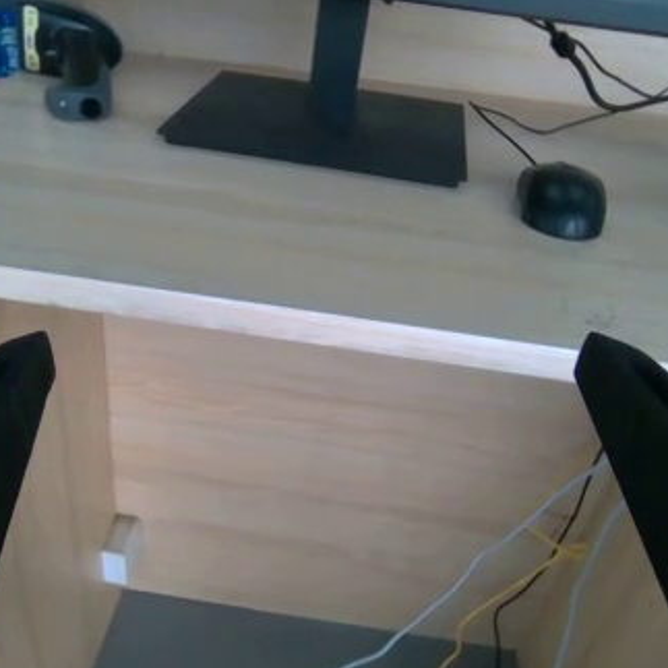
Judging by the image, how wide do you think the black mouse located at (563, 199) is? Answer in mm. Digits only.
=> 52
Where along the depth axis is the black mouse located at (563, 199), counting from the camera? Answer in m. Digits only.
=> 0.421
